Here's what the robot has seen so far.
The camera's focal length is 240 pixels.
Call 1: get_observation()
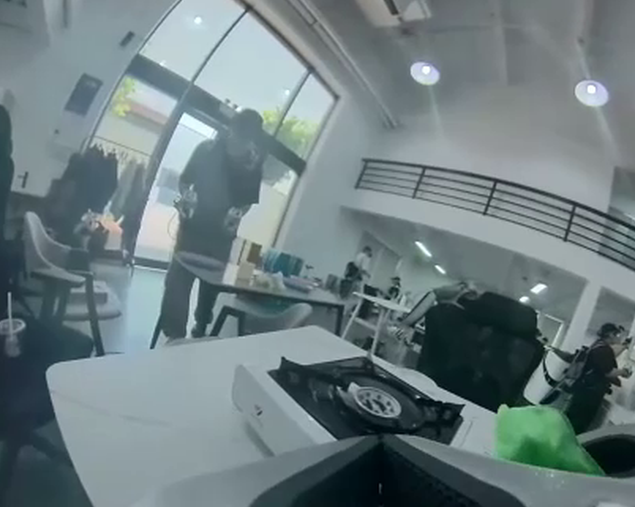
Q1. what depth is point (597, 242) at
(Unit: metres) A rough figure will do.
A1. 2.3 m

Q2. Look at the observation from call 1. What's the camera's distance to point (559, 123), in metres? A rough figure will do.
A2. 3.1 m

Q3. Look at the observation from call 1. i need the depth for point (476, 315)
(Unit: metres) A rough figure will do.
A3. 1.0 m

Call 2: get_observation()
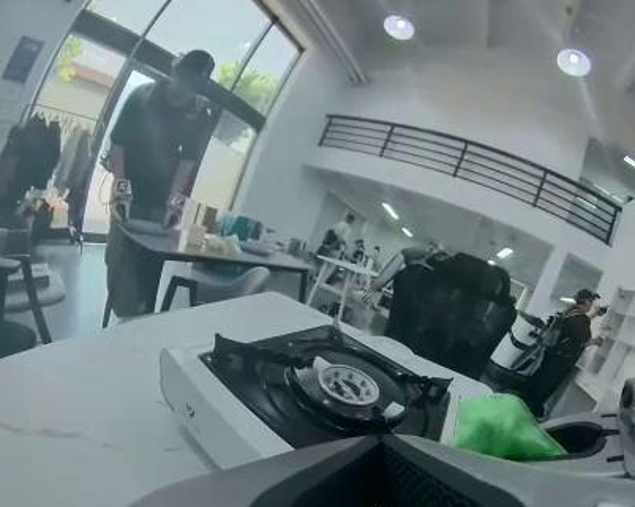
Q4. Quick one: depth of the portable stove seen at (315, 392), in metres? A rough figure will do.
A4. 0.2 m

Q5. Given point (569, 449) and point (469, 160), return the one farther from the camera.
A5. point (469, 160)

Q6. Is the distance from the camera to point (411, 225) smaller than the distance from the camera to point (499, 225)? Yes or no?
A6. no

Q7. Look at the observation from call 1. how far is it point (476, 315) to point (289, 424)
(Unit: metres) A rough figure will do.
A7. 1.1 m

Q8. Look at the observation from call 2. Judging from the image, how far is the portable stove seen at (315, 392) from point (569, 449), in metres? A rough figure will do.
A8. 0.2 m

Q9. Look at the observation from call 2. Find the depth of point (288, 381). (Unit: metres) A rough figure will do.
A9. 0.2 m

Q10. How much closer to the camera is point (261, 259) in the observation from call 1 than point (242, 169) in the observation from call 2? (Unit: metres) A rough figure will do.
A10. 0.6 m

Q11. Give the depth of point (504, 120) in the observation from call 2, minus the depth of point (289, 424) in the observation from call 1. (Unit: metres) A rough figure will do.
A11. 3.2 m

